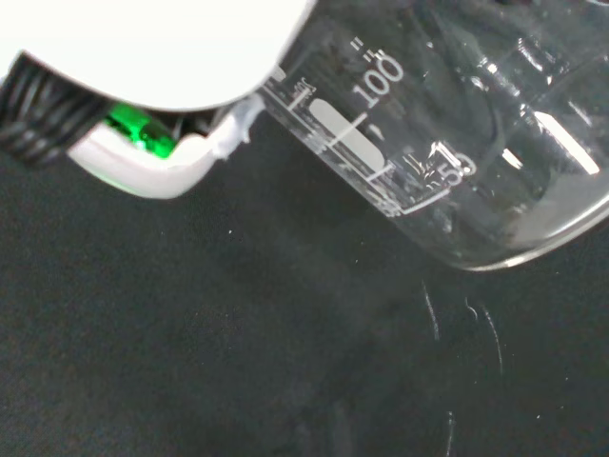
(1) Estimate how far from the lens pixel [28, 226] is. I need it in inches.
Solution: Pixel [28, 226] sits 8.5 in from the camera.
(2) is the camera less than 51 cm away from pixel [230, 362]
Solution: Yes
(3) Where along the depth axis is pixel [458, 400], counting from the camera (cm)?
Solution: The depth of pixel [458, 400] is 27.1 cm.
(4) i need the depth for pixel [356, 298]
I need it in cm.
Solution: From the lens, pixel [356, 298] is about 25.5 cm away.
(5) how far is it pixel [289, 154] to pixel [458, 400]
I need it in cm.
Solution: The actual distance between pixel [289, 154] and pixel [458, 400] is close to 13.8 cm.
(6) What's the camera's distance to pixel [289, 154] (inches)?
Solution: In camera coordinates, pixel [289, 154] has a depth of 9.6 in.
